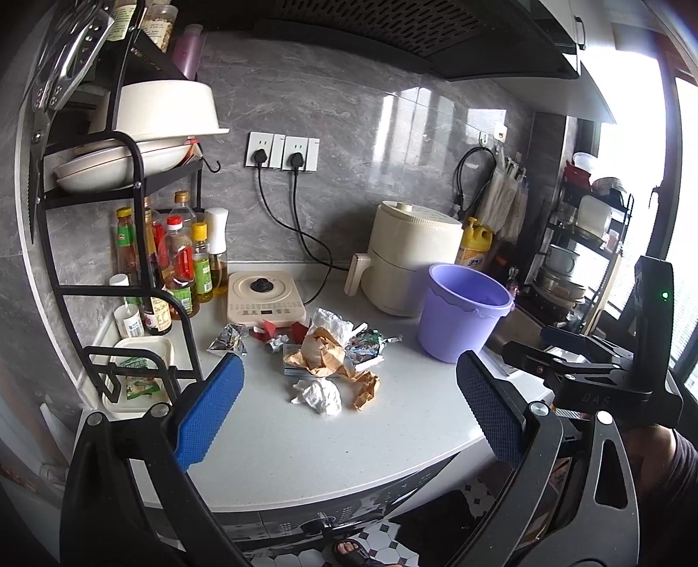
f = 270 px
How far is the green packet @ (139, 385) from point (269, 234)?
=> About 19.3 inches.
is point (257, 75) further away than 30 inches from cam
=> No.
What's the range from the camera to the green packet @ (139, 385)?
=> About 11.7 inches.
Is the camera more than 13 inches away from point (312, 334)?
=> Yes.
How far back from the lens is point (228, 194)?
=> About 23.3 inches.
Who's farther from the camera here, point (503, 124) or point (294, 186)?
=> Point (503, 124).
